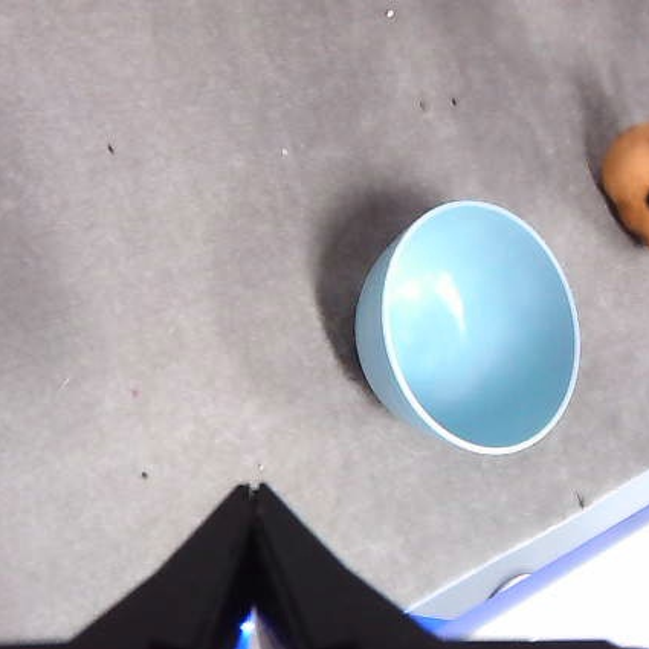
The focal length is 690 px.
Estimate how far from the lens the blue bowl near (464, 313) is. In mm, please. A rough figure will do. Return JSON. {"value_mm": 387}
which way to nudge the arm for the blue bowl, left or right
Return JSON. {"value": "right"}
